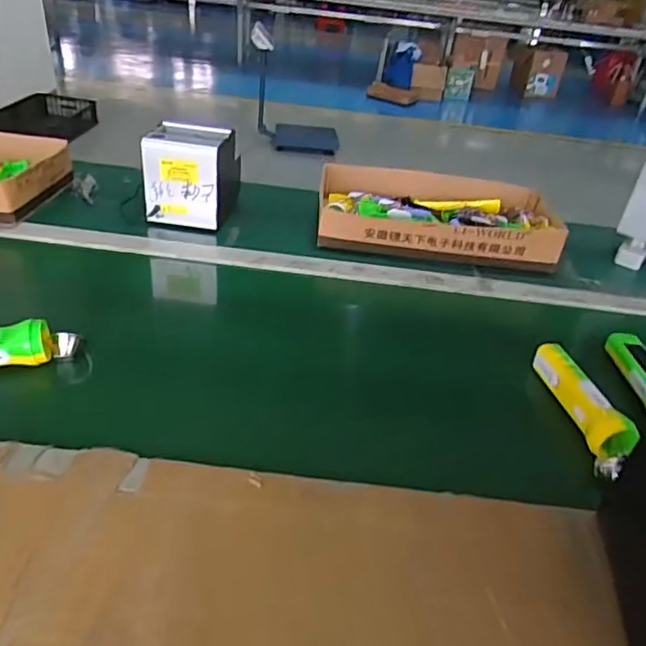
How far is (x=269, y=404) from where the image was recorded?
3.429 ft

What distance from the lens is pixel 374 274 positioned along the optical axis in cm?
91.0

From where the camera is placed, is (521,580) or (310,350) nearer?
(521,580)

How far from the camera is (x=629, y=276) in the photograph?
3.285ft

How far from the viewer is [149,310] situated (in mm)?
1041

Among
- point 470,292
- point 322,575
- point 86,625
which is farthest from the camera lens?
point 470,292

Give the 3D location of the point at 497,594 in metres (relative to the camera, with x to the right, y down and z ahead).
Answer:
(0.146, 0.227, 0.476)

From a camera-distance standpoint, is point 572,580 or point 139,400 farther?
point 139,400

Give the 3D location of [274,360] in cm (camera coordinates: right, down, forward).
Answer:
(-9.1, 6.9, 104.9)

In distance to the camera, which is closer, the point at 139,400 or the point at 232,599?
the point at 232,599

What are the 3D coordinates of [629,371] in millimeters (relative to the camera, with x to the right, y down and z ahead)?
(391, 62, 719)

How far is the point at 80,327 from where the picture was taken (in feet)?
3.335

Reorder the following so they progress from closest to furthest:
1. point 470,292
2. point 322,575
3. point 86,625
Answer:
point 86,625 < point 322,575 < point 470,292

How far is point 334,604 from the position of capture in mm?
458

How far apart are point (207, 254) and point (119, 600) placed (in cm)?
55.2

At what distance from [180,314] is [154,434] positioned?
223 millimetres

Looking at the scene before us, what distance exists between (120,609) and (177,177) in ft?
2.123

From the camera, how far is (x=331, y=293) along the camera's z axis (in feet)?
3.366

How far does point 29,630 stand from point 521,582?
1.280ft

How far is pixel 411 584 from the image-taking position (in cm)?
47.3

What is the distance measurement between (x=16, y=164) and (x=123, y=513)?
783 millimetres

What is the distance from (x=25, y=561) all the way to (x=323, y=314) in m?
0.651

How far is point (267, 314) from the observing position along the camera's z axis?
105.1 cm
